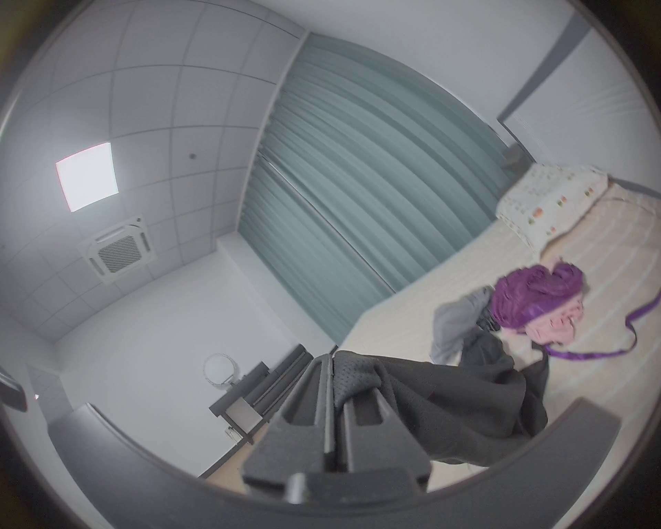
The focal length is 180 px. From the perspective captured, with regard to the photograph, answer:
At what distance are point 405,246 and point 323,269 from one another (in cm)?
111.8

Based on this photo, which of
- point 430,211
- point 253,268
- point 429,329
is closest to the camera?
point 429,329

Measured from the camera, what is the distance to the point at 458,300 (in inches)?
20.80

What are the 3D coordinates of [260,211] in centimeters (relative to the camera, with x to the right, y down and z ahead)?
(-109.8, -83.9, 262.6)

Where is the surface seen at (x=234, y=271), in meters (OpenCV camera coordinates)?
(-1.761, 0.129, 3.037)

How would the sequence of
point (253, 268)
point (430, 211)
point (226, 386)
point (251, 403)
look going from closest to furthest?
1. point (430, 211)
2. point (251, 403)
3. point (226, 386)
4. point (253, 268)

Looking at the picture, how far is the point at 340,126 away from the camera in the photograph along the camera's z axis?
4.749ft

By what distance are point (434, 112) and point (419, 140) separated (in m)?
0.268

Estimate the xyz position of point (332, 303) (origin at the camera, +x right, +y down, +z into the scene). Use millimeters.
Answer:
(29, 572, 2583)

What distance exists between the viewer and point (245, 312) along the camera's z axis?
2.882 metres

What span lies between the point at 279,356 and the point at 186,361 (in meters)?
1.494

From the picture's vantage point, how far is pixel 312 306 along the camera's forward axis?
2903 millimetres

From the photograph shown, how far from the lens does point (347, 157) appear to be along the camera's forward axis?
155.9 centimetres

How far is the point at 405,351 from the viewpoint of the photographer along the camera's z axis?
0.732 metres

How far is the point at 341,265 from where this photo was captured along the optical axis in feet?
7.120

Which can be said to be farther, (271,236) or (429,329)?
(271,236)

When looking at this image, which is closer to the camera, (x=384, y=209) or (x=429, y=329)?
(x=429, y=329)

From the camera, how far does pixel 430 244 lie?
1.483 metres

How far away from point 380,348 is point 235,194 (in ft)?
9.394

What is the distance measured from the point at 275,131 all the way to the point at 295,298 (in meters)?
2.553

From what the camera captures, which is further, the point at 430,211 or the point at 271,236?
the point at 271,236

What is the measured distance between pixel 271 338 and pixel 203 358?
3.827 feet

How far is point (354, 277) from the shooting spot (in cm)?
213.1
